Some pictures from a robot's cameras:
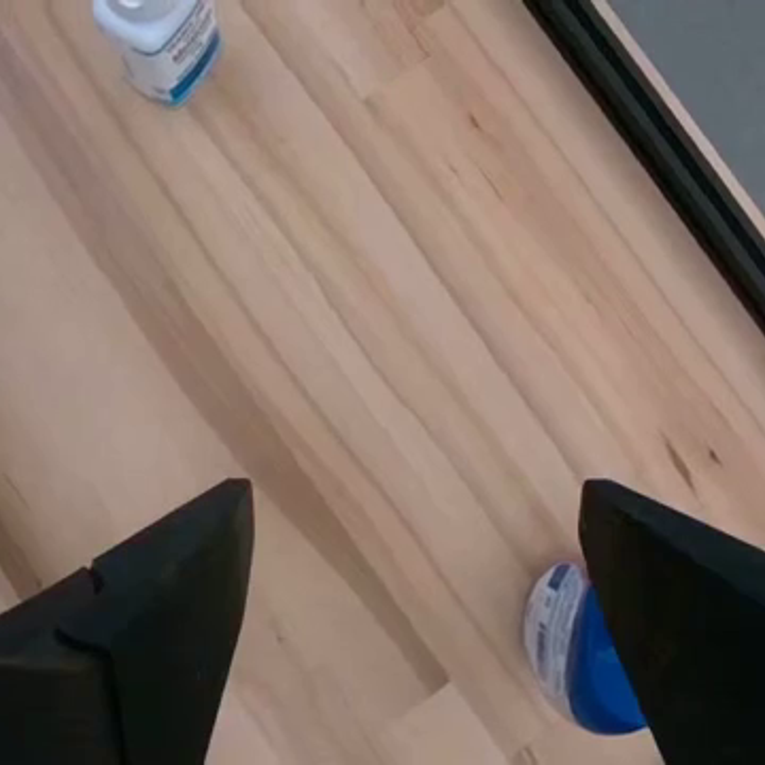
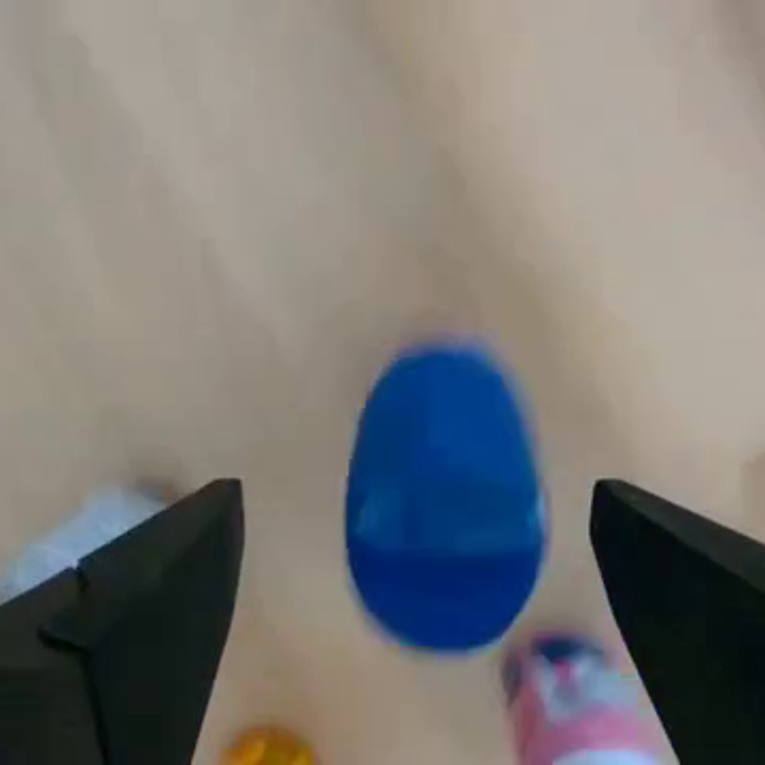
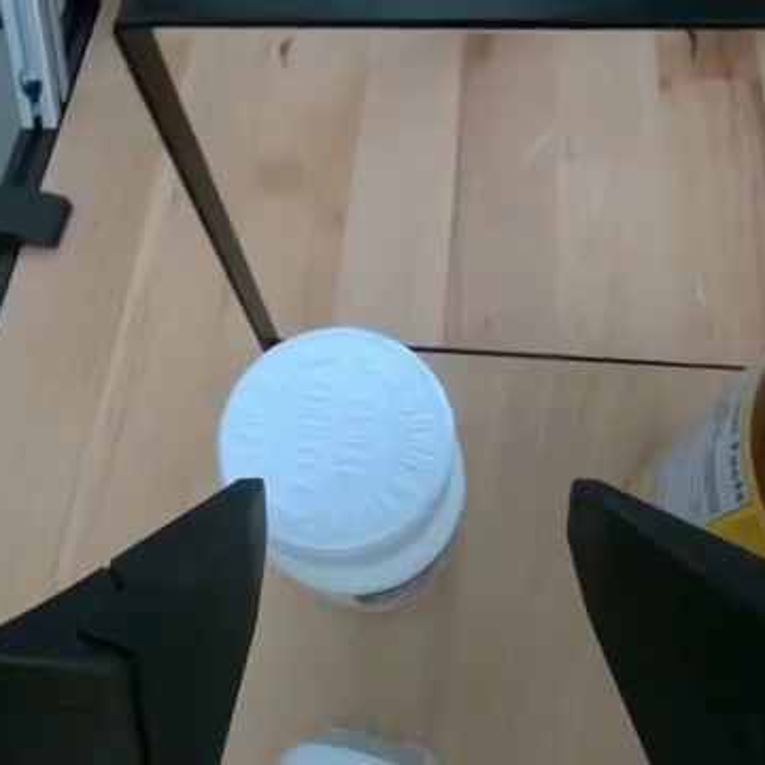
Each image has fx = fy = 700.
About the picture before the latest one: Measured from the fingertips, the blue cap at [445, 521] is three centimetres away.
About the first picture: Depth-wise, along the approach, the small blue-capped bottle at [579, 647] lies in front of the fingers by thirteen centimetres.
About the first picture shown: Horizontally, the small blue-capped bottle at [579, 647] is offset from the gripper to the right.
